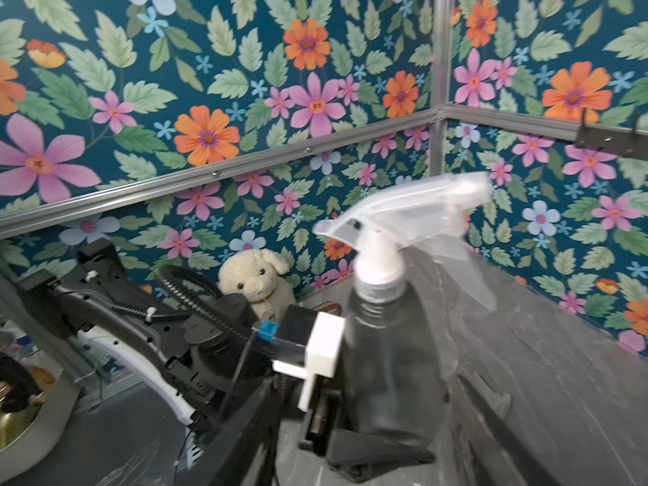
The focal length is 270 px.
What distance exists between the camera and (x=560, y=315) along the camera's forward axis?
1.966ft

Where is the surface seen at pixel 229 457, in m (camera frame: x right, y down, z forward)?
(-0.023, 0.050, 0.072)

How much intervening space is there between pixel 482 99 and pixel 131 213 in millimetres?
831

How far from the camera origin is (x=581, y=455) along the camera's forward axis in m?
0.403

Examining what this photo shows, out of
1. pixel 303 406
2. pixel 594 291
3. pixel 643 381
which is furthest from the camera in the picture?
pixel 594 291

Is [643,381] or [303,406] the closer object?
[303,406]

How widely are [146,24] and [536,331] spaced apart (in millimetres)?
951

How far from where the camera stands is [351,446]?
7.93 inches

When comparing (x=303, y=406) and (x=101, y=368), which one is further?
(x=101, y=368)

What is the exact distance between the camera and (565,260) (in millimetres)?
582

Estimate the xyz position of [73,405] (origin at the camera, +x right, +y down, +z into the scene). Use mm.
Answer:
(-523, 320, 659)

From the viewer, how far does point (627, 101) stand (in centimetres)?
39.1

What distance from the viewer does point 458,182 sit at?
4.59 inches

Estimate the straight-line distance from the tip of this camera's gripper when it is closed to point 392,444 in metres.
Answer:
0.144

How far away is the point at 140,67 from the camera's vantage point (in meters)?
0.501

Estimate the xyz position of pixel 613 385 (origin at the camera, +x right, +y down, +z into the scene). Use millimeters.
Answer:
(560, 259, 464)

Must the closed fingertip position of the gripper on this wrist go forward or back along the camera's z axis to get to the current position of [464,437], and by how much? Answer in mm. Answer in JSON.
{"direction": "back", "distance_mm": 22}

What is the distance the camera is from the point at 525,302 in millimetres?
649

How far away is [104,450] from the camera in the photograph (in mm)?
583

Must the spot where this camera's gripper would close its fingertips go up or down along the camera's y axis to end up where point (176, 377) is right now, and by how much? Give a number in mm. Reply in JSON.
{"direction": "down", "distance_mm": 85}

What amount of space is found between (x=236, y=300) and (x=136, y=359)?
0.203 meters

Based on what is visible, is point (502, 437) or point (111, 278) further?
point (111, 278)

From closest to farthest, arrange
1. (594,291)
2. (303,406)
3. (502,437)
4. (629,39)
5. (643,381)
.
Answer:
1. (502,437)
2. (303,406)
3. (629,39)
4. (643,381)
5. (594,291)

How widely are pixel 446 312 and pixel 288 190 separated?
0.501m

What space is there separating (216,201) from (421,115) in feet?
1.922

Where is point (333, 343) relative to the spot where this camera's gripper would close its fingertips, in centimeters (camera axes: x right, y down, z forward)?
(-0.5, 1.6, 9.6)

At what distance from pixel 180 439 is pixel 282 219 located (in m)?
0.474
